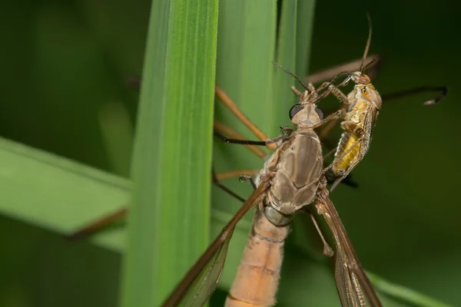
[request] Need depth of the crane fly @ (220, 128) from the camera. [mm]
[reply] Approx. 44 mm
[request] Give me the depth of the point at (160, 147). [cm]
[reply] Approx. 3.8 cm
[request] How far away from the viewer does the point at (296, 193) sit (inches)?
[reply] Approx. 1.7 in
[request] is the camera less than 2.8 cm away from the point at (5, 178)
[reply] Nope
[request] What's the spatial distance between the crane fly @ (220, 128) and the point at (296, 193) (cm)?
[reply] Approx. 0.5 cm
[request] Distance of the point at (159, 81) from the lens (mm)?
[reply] Approx. 38 mm
